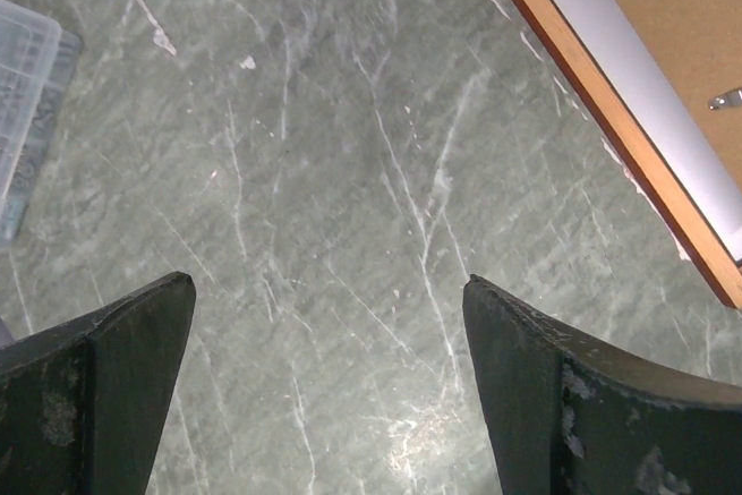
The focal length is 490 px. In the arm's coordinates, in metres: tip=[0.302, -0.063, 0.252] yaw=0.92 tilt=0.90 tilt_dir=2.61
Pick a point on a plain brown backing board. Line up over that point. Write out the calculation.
Plain brown backing board: at (725, 8)
Going straight down, the gripper lands at: (385, 250)
Offset right in the image: about 0.176 m
Offset up in the image: about 0.128 m
Image right, in the arm's axes = (cos(yaw), sin(yaw)) = (cos(0.92), sin(0.92)) = (0.606, 0.796)
Image up, in the arm's axes = (-sin(yaw), cos(yaw)) = (-0.796, 0.606)
Move = offset right * image right + offset up * image up = 0.176 * (0.606, 0.796) + 0.128 * (-0.796, 0.606) = (0.005, 0.218) m
Target = tip + move = (0.302, -0.063) + (0.005, 0.218) = (0.307, 0.155) m
Distance to move = sqrt(0.005^2 + 0.218^2) = 0.218 m
Lined up before the move (within 0.02 m)? 0.218 >= 0.02, so no
